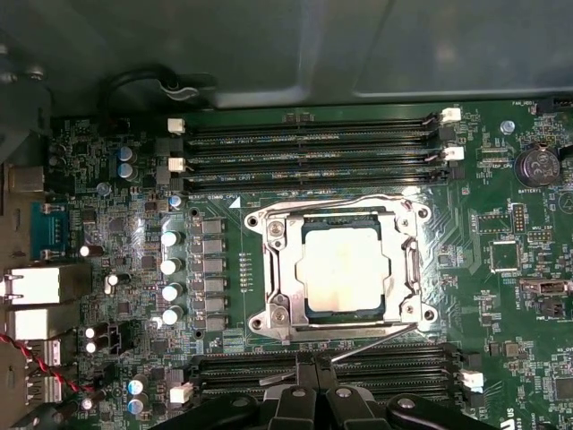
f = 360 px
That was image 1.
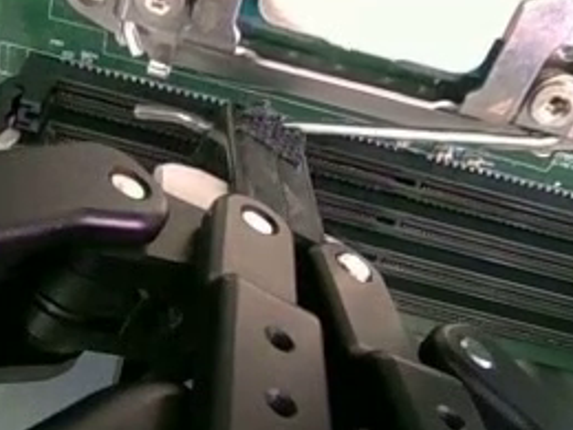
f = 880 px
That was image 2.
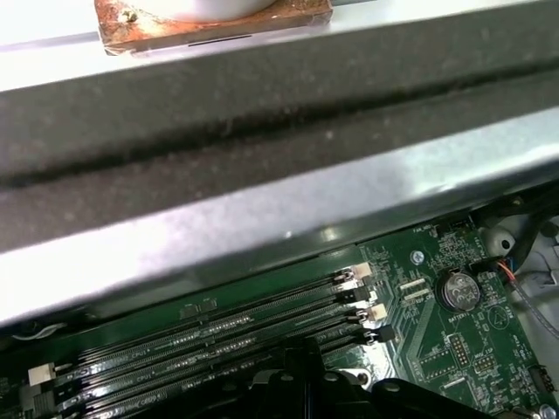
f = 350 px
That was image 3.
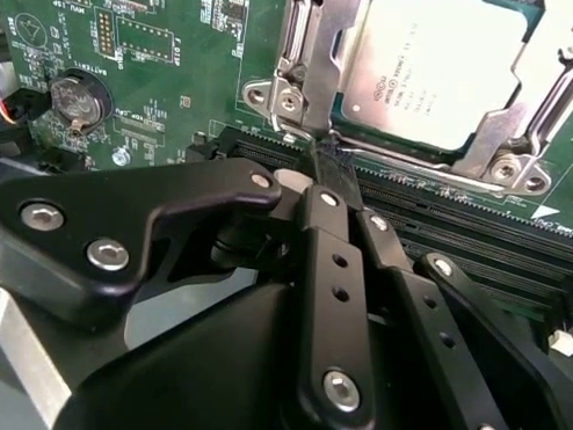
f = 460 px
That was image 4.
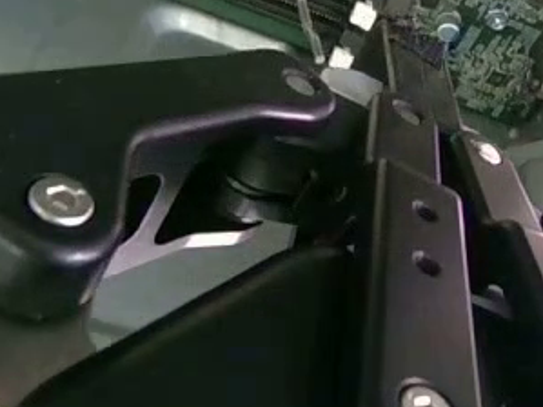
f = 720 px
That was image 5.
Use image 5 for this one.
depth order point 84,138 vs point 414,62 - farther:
point 414,62
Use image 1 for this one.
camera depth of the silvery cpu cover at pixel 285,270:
18.9 cm
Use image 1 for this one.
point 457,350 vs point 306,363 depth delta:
4.0 cm
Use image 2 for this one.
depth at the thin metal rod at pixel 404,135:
16.6 cm
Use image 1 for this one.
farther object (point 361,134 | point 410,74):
point 361,134
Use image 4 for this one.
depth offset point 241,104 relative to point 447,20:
4.4 cm
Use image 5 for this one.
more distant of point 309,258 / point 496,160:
point 496,160
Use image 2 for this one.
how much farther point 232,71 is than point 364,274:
2.3 cm
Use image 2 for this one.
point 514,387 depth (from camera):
12.0 cm
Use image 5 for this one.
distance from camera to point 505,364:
8.8 cm
